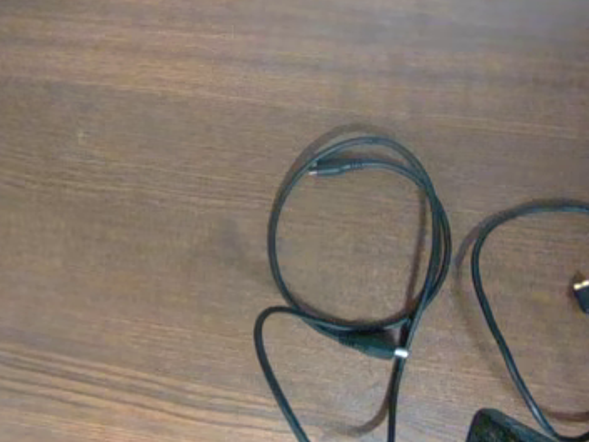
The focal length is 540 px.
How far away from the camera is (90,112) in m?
0.464

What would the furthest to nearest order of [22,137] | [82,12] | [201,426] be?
[82,12] > [22,137] > [201,426]

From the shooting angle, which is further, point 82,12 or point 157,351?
point 82,12

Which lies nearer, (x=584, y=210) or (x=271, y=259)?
(x=271, y=259)

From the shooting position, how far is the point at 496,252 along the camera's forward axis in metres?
0.477

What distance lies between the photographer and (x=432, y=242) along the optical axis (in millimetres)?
469

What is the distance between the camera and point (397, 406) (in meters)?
0.441

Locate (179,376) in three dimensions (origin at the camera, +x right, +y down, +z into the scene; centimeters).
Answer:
(-9.3, 12.6, 42.6)

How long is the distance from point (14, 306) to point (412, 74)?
0.399 meters

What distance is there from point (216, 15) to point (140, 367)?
1.048 ft

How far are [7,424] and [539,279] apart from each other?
45.0cm

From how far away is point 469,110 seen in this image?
19.75 inches

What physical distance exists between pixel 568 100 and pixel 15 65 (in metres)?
0.490

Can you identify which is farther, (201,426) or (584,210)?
(584,210)

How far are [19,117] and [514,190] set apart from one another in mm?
434

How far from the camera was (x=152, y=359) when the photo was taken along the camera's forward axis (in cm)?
42.6

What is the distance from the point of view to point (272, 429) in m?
0.425

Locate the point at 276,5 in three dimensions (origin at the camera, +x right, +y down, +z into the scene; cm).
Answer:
(-1.9, -19.6, 50.4)

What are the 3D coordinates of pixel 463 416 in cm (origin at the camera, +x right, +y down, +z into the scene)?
(13.0, 15.4, 44.5)

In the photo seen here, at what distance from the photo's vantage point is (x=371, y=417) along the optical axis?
436 mm

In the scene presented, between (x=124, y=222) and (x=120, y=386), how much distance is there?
136mm

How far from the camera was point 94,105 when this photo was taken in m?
0.466

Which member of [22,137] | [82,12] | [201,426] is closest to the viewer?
[201,426]
